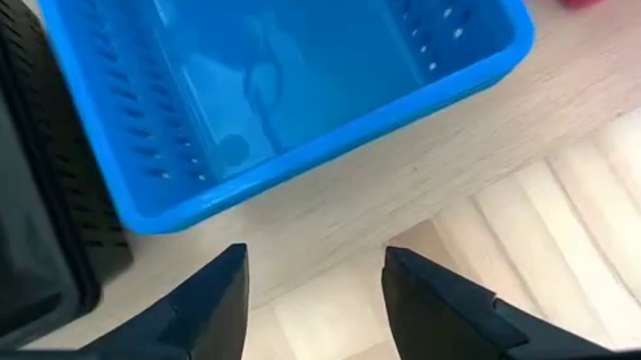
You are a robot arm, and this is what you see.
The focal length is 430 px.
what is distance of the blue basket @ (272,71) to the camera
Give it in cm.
around 18.5cm

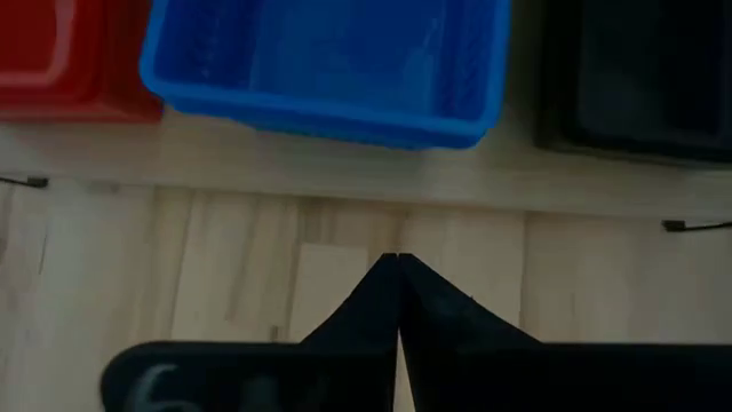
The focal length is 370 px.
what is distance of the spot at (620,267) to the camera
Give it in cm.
around 22.0cm

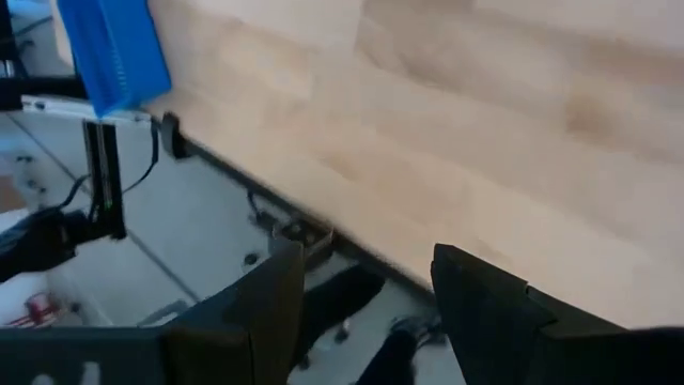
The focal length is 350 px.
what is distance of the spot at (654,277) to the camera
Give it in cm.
around 19.4cm

